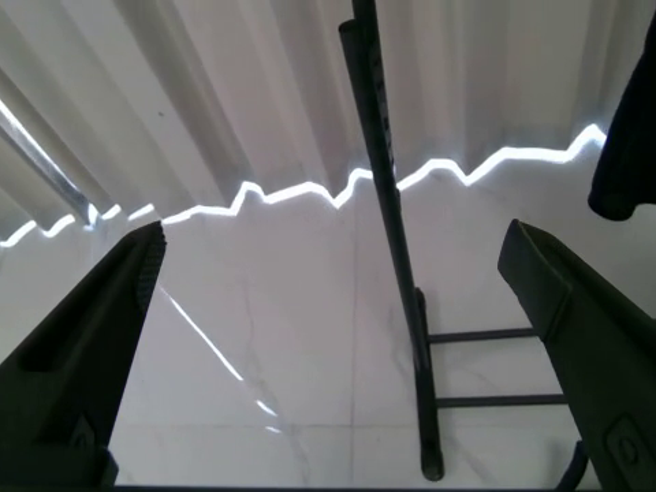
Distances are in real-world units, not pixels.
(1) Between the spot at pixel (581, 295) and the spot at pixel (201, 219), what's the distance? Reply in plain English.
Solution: The straight-line distance between the spot at pixel (581, 295) and the spot at pixel (201, 219) is 118.1 centimeters.
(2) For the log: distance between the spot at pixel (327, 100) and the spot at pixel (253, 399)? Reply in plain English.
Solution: Straight-line distance, the spot at pixel (327, 100) to the spot at pixel (253, 399): 68.3 centimeters.
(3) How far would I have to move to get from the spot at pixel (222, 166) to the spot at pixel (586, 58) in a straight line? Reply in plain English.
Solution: The Euclidean distance from the spot at pixel (222, 166) to the spot at pixel (586, 58) measures 85.5 centimeters.
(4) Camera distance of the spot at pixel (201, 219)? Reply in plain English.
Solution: The depth at the spot at pixel (201, 219) is 127.4 centimeters.
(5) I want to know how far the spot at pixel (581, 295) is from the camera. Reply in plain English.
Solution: The depth of the spot at pixel (581, 295) is 19.9 centimeters.
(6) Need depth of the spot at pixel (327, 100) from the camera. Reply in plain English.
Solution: From where the picture was taken, the spot at pixel (327, 100) is about 99.2 centimeters away.
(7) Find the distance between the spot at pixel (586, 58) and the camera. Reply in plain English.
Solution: The distance from the camera to the spot at pixel (586, 58) is 90.8 centimeters.
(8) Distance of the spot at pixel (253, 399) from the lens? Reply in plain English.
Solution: The spot at pixel (253, 399) sits 96.5 centimeters from the camera.
